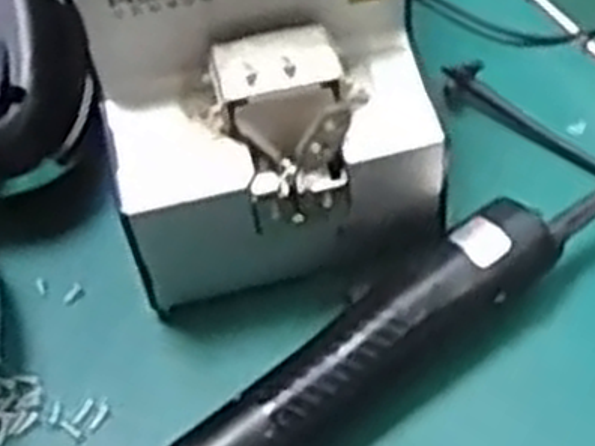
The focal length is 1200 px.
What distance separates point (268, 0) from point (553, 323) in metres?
0.179

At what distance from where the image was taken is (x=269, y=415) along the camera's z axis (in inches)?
17.80

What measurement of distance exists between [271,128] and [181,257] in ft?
0.213

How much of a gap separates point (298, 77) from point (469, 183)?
11.9 cm

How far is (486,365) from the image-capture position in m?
0.489

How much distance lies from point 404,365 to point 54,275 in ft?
0.520

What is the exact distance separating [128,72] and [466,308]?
159mm

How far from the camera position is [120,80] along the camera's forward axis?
45.8 cm

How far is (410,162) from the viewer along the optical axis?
461mm

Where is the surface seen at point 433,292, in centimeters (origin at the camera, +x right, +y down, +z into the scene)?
(5.4, 2.7, 46.8)

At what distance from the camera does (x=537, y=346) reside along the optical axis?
0.491 m

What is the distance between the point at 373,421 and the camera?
18.63 inches

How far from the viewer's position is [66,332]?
0.514 meters

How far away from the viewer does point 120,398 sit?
497 mm

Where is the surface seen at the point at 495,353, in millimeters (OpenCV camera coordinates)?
(82, 54, 490)

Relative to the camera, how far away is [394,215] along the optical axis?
483 mm

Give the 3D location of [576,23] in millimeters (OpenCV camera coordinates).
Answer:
(138, -99, 577)

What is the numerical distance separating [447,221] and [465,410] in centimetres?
7.8
